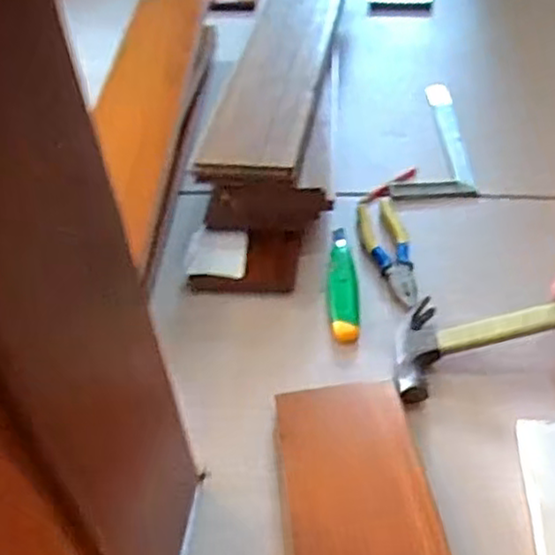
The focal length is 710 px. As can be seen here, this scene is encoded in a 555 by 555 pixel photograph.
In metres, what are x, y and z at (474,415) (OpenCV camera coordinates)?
(0.203, 0.142, 0.719)

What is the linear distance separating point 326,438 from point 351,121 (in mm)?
592

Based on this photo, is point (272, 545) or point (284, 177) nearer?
point (272, 545)

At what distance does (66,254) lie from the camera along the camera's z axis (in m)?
0.585

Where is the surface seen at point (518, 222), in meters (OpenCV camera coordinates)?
(0.360, -0.082, 1.039)

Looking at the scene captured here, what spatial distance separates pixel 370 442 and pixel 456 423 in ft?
0.314

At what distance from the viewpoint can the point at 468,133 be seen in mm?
1676

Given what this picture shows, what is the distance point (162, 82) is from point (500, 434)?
2.340 feet

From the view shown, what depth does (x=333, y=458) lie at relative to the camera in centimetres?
67.6

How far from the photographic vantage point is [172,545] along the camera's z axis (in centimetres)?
61.2

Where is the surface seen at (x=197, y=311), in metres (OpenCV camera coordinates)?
(-0.092, 0.040, 0.830)

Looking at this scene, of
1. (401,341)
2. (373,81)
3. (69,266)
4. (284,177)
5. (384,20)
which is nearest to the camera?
(69,266)

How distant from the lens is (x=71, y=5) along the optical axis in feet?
5.716

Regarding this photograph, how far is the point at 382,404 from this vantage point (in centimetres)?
72.4

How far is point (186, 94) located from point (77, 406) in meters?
0.635

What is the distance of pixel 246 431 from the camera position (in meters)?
0.738

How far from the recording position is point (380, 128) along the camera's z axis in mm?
1125

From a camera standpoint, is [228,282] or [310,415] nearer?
[310,415]

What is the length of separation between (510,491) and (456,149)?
0.597 meters

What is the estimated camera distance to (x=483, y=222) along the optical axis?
40.34 inches

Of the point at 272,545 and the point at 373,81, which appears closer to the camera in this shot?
the point at 272,545

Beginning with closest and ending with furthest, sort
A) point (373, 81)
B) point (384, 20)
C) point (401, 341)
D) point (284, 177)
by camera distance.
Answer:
point (401, 341) < point (284, 177) < point (373, 81) < point (384, 20)

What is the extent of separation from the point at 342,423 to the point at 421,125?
60.7 cm
